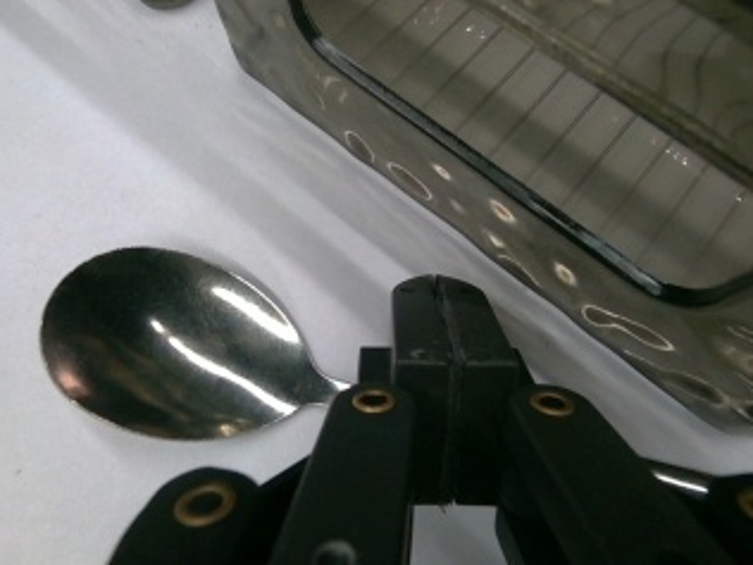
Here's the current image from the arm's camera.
Query: Please work out how wide the spoon located at (175, 354) is. In cm, please. No need to be exact.
Result: My estimate is 4 cm.
Query: Please tell me how long the spoon located at (175, 354) is. In cm, please. No need to be exact.
Result: It measures roughly 5 cm.
Query: What's the z-distance of the spoon located at (175, 354) from the camera? In cm, please. No need to be exact.
Result: Its depth is about 11 cm.
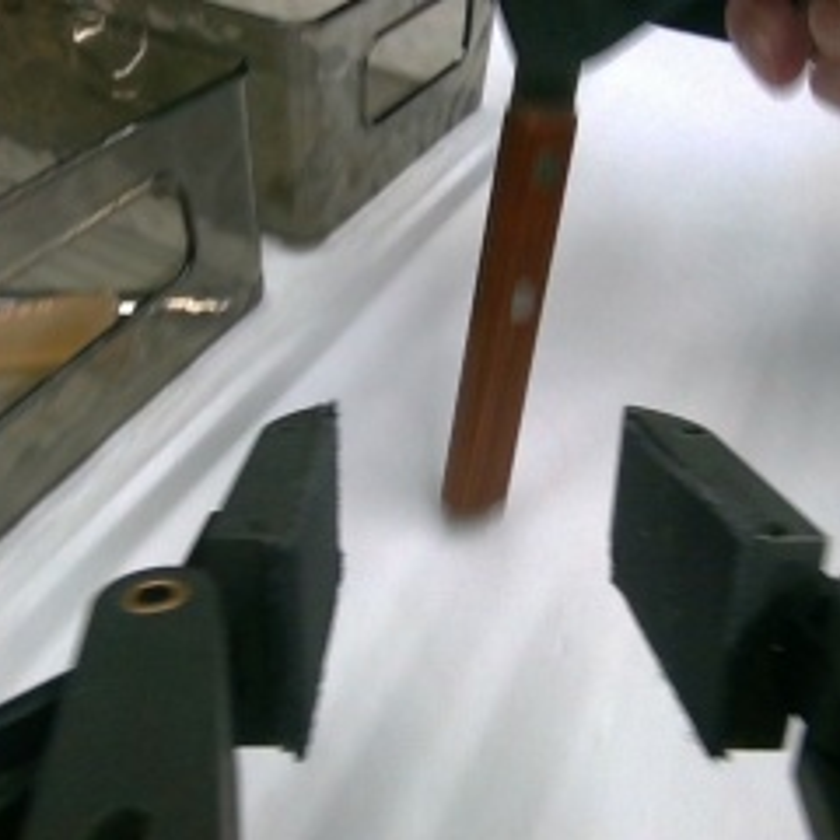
Query: What's the z-distance of the wooden handle located at (540, 131) from the camera? In cm, please. No need to be exact.
Result: Its depth is about 13 cm.
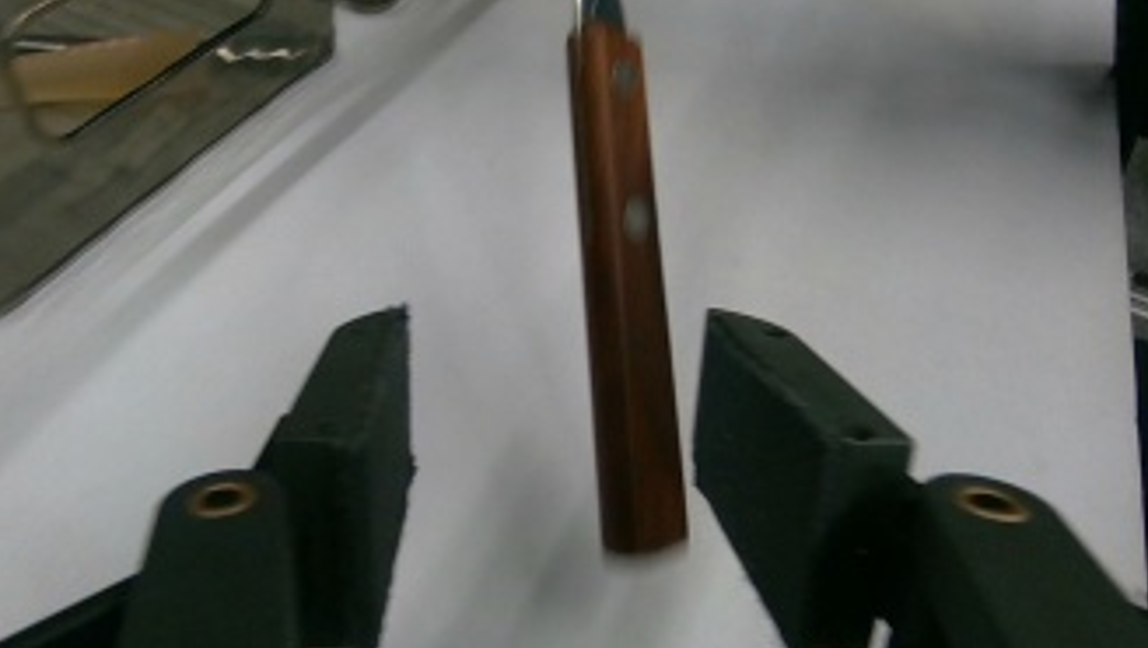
Query: What's the z-distance of the wooden handle located at (635, 436) from the camera? In cm, please. No need to be exact.
Result: Its depth is about 11 cm.
